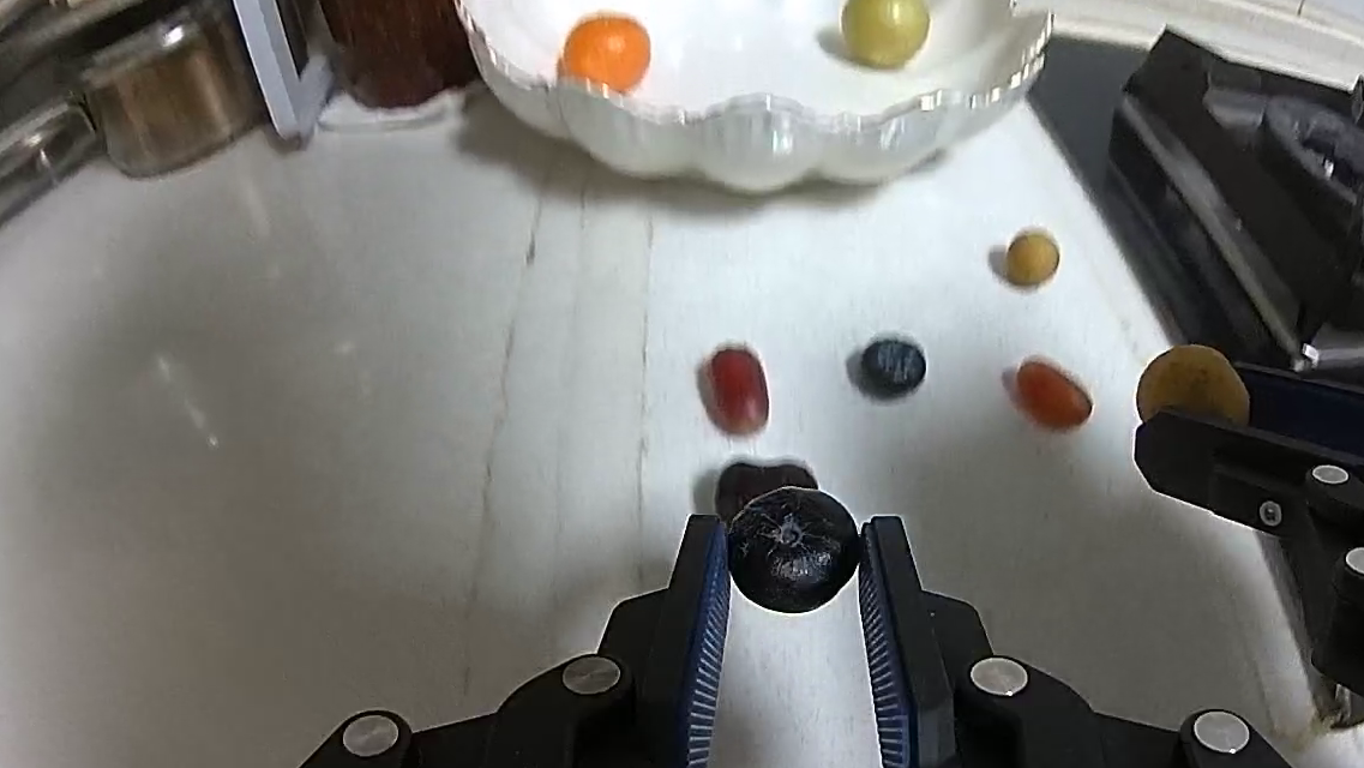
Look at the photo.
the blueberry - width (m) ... 0.022
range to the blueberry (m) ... 0.114
